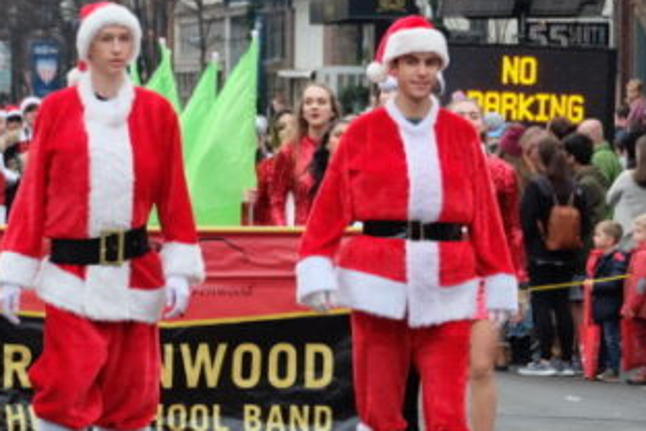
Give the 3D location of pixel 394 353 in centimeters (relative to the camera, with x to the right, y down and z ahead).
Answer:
(26, 50, 1006)

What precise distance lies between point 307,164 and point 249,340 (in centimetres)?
425

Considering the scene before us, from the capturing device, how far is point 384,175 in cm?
996

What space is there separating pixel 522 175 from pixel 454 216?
10564 millimetres

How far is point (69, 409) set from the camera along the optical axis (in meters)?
9.78

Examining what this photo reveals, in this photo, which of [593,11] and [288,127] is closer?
[288,127]

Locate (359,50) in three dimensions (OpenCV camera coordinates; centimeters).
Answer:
(69, -316, 5324)

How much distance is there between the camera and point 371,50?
50496mm

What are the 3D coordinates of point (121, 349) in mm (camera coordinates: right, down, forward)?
(-725, 480, 9906)

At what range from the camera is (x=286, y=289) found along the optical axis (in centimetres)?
1174

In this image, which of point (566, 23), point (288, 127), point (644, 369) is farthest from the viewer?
point (566, 23)

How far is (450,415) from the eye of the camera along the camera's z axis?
10000 mm

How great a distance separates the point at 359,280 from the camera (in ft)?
32.8

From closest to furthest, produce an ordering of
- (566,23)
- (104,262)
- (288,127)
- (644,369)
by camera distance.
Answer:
(104,262) → (288,127) → (644,369) → (566,23)

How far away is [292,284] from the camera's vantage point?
38.6 ft

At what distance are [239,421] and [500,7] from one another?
58.1 feet

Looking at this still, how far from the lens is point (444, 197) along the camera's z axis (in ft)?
32.7

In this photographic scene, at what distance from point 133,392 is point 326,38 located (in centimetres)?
4794

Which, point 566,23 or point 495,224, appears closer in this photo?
point 495,224

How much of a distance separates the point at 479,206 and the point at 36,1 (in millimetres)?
51952

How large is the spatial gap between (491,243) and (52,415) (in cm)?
173

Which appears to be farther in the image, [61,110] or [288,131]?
[288,131]

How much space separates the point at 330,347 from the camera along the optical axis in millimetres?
11714
